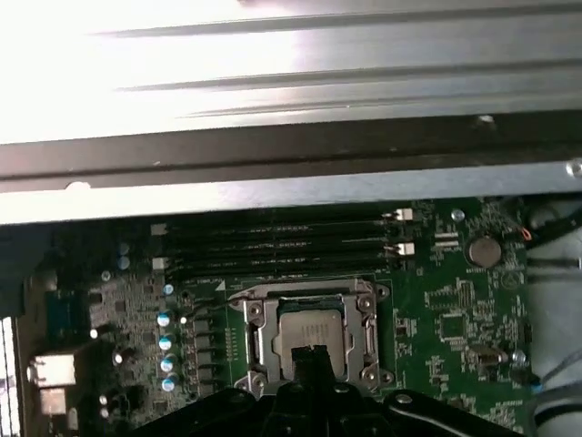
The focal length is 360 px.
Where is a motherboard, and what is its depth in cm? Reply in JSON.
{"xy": [178, 309], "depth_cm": 23.1}
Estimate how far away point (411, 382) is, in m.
0.23
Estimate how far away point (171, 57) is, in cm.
25.2
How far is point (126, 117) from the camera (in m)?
0.25
